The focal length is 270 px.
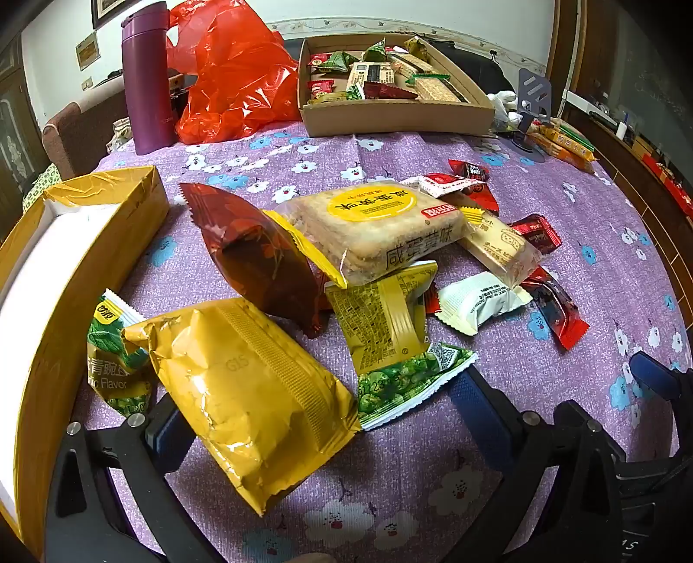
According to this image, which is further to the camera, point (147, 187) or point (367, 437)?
point (147, 187)

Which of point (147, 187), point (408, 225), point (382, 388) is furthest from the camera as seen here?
point (147, 187)

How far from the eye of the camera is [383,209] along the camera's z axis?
12.0 cm

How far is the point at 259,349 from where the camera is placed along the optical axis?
0.077 meters

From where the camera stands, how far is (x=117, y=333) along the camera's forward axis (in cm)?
8.1

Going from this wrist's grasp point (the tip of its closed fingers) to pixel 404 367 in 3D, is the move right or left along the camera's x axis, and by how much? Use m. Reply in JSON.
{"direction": "right", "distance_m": 0.026}

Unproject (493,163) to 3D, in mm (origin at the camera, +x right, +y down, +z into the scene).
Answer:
(157, -118, 208)

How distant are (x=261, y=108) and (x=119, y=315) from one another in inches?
9.97

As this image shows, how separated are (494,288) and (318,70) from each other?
1.160ft

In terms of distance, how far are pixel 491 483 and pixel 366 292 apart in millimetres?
99

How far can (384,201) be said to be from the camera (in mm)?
126

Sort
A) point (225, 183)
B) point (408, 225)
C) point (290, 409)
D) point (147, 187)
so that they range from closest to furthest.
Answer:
point (290, 409) → point (408, 225) → point (147, 187) → point (225, 183)

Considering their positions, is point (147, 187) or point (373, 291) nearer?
point (373, 291)

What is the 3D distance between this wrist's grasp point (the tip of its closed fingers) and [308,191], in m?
0.110

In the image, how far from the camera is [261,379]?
0.070 metres

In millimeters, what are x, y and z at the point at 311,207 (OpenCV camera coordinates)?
(-10, -37, 125)

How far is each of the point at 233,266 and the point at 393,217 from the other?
0.072m

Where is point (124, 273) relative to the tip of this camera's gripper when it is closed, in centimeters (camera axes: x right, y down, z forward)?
(-13.2, -4.2, 0.1)

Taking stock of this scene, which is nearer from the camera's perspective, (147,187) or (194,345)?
(194,345)

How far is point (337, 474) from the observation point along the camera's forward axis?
8.1 centimetres

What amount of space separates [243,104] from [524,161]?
0.324 m

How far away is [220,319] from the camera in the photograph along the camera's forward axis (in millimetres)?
78

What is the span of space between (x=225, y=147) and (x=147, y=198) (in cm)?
11.7

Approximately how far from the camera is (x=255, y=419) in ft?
0.201

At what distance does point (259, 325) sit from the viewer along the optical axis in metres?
0.087

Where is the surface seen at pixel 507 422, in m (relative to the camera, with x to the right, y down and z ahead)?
(0.053, 0.042, 0.060)

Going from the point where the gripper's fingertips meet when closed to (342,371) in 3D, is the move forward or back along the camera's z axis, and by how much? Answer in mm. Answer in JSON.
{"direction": "back", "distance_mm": 25}
